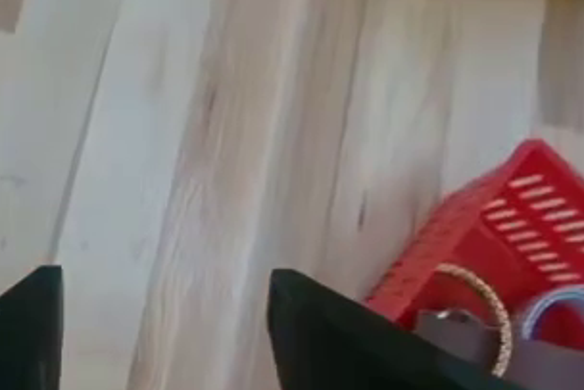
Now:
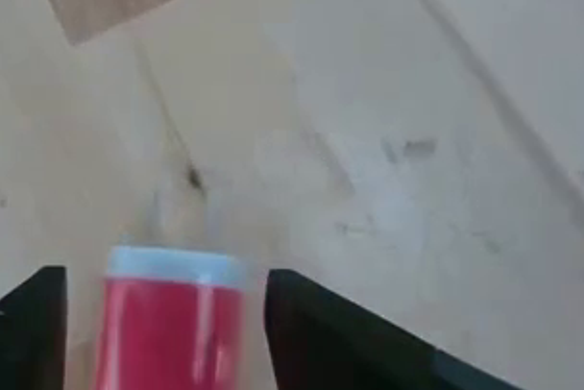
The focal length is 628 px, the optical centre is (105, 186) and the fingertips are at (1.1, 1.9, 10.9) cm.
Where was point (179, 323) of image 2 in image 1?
out of view
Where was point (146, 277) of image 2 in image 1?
out of view
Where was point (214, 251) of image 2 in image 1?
out of view
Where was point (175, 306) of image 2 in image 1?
out of view
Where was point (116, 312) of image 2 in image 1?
out of view
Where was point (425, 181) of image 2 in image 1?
[5, 197]
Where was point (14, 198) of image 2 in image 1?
out of view
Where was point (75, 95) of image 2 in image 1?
out of view
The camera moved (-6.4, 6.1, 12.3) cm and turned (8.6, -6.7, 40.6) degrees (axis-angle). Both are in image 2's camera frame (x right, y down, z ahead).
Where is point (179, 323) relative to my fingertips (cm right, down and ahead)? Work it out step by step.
Match in image 1: out of view, so can't triangulate
Depth ≈ 12.0 cm
Right of the camera = (x - centre x) * depth / focal length = (179 - 105) * 12.0 / 628 = 1.4 cm
Down from the camera = (y - centre y) * depth / focal length = (323 - 186) * 12.0 / 628 = 2.6 cm
From the fingertips = (right, down, depth) - fingertips = (1.4, 2.6, 12.0) - (1.1, 1.9, 10.9) = (0.3, 0.7, 1.1) cm
Between the fingers? maybe
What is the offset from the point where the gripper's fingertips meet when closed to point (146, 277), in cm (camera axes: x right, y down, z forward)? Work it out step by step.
Match in image 1: out of view, so can't triangulate
Depth ≈ 12.3 cm
Right of the camera = (x - centre x) * depth / focal length = (146 - 105) * 12.3 / 628 = 0.8 cm
Down from the camera = (y - centre y) * depth / focal length = (277 - 186) * 12.3 / 628 = 1.8 cm
From the fingertips = (right, down, depth) - fingertips = (0.8, 1.8, 12.3) - (1.1, 1.9, 10.9) = (-0.3, -0.1, 1.4) cm
Between the fingers? maybe
